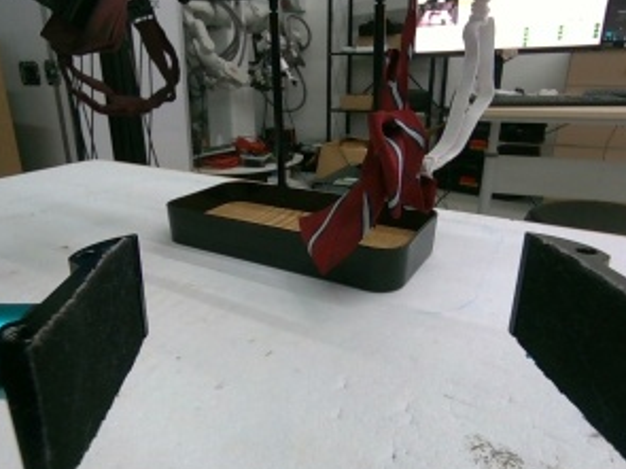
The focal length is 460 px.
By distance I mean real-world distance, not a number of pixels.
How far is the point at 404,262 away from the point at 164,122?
2.439 metres

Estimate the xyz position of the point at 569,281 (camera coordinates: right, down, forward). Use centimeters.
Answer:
(4.6, 0.8, 8.5)

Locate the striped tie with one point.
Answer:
[372, 187]

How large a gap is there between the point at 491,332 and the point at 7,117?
6.895ft

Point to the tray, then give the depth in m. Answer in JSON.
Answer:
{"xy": [298, 247], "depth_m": 0.307}

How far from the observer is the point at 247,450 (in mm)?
170

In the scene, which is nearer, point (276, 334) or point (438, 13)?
point (276, 334)

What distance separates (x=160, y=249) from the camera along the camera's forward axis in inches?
13.93

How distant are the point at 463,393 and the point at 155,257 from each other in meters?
0.233

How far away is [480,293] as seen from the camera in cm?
29.2

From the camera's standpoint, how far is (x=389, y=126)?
255 mm

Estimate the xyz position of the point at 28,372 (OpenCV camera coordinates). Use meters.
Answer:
(-0.036, 0.018, 0.056)

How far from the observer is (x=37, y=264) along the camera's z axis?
1.068 feet

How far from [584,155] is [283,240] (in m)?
2.285

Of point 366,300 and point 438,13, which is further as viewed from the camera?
point 438,13

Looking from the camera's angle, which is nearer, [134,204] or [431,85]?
[134,204]

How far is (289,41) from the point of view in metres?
3.069

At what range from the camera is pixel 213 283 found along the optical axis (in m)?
0.300

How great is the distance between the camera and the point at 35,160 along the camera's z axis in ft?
7.072
